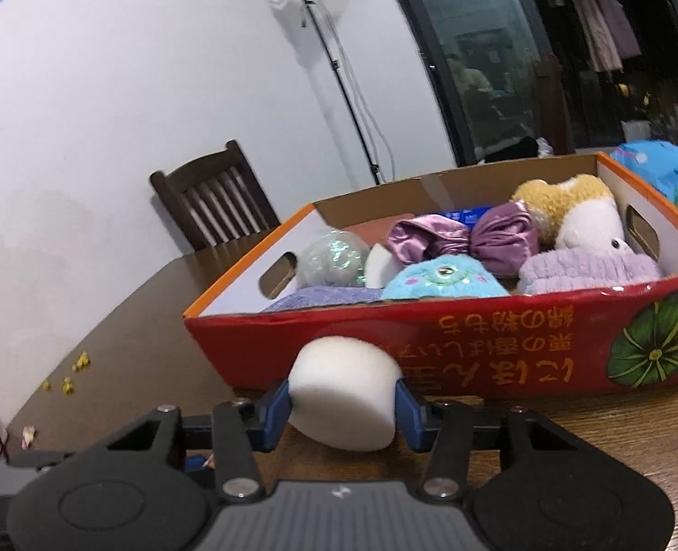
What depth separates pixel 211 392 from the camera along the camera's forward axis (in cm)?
25.8

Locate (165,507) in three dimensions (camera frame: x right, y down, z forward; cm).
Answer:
(-3.0, 3.8, 4.2)

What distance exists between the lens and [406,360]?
158 millimetres

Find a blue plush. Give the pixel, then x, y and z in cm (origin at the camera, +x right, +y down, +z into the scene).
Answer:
(443, 281), at (6.1, 0.3, 19.5)

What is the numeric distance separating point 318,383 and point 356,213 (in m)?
0.280

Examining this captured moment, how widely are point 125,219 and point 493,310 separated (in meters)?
0.864

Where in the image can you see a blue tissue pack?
(663, 169)

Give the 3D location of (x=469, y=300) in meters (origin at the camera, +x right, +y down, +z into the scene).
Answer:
(0.054, 0.010, 0.133)

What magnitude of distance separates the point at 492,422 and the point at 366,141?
1781 mm

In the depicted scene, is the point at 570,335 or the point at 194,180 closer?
the point at 570,335

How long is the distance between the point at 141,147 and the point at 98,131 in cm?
14.5

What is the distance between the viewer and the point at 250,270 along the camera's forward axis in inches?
11.47

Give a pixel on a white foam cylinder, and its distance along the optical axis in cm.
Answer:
(347,398), 12.2 cm

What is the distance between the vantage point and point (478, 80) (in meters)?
1.491

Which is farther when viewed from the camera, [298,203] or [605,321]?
[298,203]

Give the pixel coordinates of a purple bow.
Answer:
[466, 240]

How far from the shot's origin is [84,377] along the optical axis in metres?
0.401

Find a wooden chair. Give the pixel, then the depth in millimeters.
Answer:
[214,206], 941 millimeters

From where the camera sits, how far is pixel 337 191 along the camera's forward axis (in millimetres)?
1750

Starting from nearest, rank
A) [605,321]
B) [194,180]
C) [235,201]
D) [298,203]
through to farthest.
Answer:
[605,321] → [194,180] → [235,201] → [298,203]

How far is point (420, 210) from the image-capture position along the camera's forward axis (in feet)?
1.146

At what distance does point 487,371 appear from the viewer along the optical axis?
0.145 m
